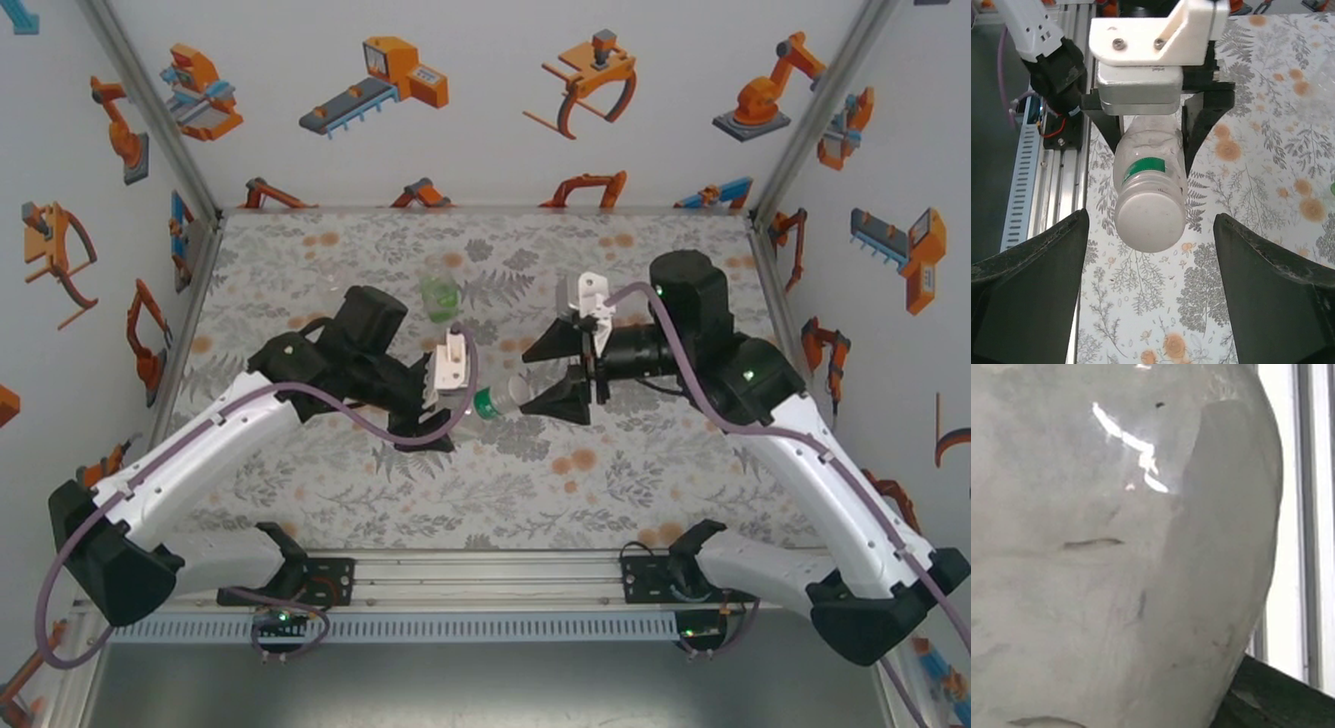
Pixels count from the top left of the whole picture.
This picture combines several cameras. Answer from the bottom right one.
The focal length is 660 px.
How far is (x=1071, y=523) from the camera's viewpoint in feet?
0.218

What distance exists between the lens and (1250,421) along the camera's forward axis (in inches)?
2.97

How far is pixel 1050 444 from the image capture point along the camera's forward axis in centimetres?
6.1

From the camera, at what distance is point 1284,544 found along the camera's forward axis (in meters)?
0.375

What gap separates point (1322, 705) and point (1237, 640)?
0.013 meters

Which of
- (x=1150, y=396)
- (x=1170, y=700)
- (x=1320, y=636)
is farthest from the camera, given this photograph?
(x=1320, y=636)

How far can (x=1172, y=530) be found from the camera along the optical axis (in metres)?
0.071

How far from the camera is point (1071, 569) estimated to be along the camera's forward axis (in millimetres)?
70

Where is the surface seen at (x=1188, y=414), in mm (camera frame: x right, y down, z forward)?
(3, -13, 66)

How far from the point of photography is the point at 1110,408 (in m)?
0.060

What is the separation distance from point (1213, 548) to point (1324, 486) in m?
0.317

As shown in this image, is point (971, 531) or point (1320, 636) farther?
point (1320, 636)

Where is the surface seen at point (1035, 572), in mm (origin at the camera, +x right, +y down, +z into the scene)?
(-12, 3, 69)

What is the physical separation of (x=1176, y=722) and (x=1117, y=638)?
0.81 inches

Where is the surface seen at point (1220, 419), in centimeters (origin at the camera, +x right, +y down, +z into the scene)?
(0.7, -1.3, 7.0)

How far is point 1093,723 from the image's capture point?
0.082 m

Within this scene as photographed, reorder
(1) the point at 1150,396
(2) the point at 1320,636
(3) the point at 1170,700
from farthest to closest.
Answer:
1. (2) the point at 1320,636
2. (3) the point at 1170,700
3. (1) the point at 1150,396

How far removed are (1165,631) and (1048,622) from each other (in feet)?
0.047

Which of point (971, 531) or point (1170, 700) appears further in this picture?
point (1170, 700)

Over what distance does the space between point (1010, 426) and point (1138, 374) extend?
13 mm

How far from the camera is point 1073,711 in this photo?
8.0 cm

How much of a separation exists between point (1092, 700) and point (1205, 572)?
0.067 ft

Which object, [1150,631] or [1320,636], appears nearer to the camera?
[1150,631]
